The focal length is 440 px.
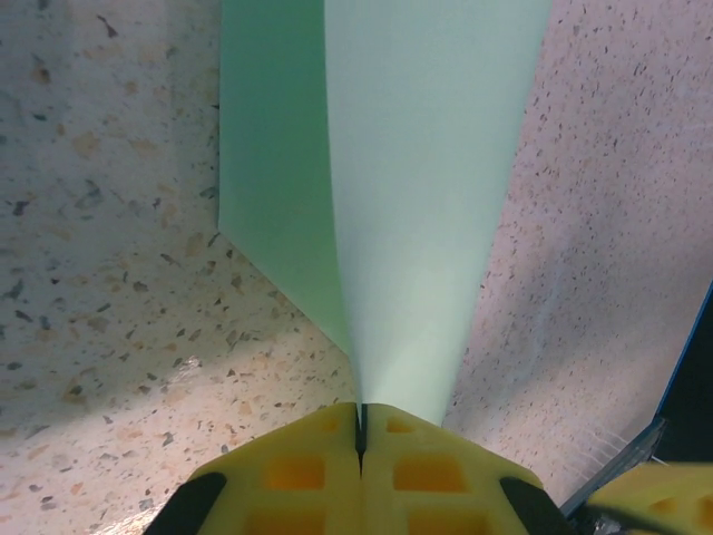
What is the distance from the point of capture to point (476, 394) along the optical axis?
0.645 ft

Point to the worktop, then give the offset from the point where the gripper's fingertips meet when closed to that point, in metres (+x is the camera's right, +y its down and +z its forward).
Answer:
(100,279), offset (-0.049, -0.032, -0.013)

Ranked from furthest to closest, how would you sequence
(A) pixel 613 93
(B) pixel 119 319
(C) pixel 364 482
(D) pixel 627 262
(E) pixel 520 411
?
(D) pixel 627 262, (E) pixel 520 411, (A) pixel 613 93, (B) pixel 119 319, (C) pixel 364 482

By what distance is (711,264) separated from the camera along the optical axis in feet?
1.486

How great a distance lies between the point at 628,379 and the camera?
38.0cm

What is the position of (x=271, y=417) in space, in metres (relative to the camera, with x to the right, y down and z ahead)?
(-0.024, 0.042, 0.120)

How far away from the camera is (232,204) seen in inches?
3.50

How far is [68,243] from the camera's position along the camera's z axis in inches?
2.96

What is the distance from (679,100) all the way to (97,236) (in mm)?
290

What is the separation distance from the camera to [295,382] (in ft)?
0.399

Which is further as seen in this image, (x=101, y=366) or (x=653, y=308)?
(x=653, y=308)

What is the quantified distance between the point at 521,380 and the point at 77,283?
20.9 centimetres

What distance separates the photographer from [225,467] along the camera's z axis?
0.209 feet

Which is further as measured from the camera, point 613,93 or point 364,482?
point 613,93

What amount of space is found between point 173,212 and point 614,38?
0.182m

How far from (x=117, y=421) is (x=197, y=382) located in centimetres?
1.8

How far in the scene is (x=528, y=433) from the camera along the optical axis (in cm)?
25.8

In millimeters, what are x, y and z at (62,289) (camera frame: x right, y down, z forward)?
(-53, 4, 77)
